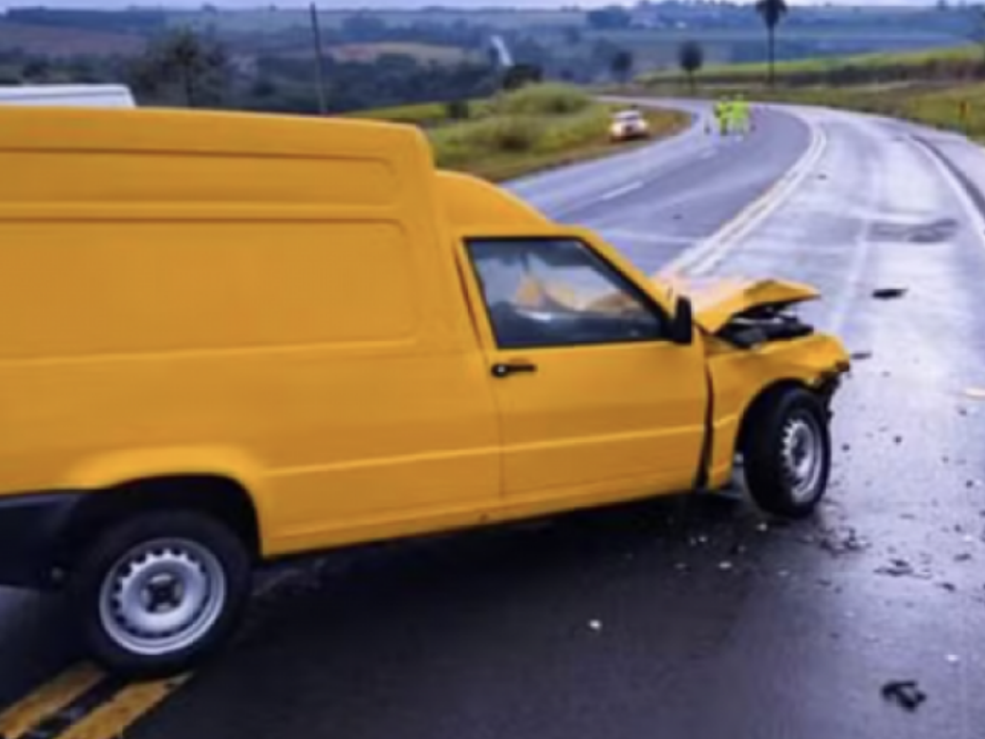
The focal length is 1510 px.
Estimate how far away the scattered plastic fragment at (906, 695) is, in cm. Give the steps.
Endpoints: (886, 682), (923, 702)
Actual size ≈ 13.9 cm
Apparent size = √((923 - 886)² + (702 - 682)²) = 42 px
Depth = focal length · actual size / apparent size = 1510 · 13.9 / 42 = 499.7 cm
